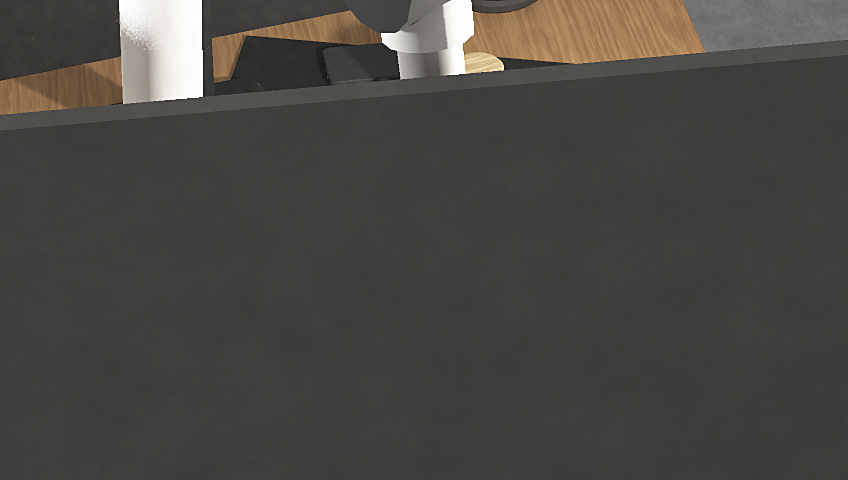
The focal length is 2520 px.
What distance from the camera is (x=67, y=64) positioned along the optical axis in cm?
270.5

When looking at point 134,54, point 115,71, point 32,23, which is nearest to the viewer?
point 134,54

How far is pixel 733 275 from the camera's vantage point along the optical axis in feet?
6.69

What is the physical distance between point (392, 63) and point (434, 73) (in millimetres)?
961

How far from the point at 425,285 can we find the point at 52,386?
1.002 feet

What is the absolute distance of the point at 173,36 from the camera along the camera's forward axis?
2.25 m

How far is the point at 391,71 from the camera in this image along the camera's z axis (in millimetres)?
2925

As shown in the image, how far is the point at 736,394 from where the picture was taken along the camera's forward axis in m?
2.12

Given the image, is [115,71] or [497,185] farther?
[115,71]

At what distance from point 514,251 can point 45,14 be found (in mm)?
858

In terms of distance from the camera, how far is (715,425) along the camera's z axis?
2.14 metres

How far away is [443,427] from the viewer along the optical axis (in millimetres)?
2088

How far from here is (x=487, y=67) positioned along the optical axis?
2.75m

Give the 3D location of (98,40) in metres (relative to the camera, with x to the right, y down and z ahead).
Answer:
(-0.349, -0.214, 2.701)

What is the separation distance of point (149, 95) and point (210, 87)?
0.47 m

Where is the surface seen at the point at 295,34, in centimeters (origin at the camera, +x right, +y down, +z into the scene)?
(-15.3, -24.5, 300.4)

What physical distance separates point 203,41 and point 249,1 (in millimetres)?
70

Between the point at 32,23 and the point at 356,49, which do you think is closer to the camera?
the point at 32,23

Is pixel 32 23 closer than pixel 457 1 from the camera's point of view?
No

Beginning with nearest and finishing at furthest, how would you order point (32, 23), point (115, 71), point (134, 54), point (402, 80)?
point (402, 80) < point (134, 54) < point (32, 23) < point (115, 71)

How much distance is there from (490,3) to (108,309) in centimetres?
117.9

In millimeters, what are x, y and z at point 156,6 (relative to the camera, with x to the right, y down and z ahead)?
(-237, -207, 2227)

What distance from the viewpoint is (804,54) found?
1.92 metres
